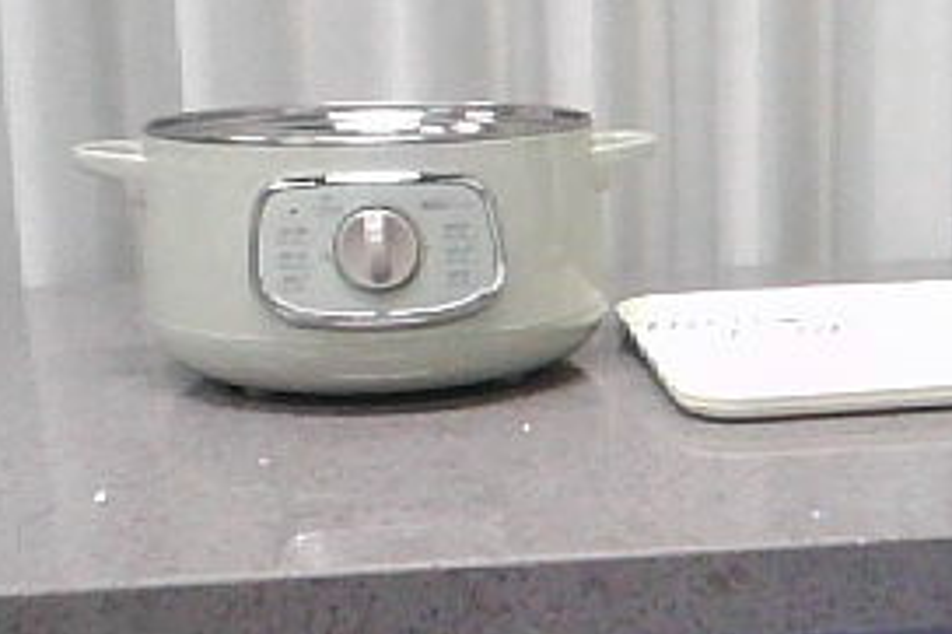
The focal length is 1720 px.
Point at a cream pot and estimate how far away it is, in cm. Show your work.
Position in the image: (330, 250)
Opposite edges: (140, 253), (602, 243)
Size in the image = √((602 − 140)² + (253 − 243)²) = 462 px
True size ≈ 23.5 cm
Distance from the camera = focal length × true size / size in the image = 1720 × 23.5 / 462 = 87.5 cm
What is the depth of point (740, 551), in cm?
66.1
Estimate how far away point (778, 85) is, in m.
1.264
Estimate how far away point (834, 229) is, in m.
1.324
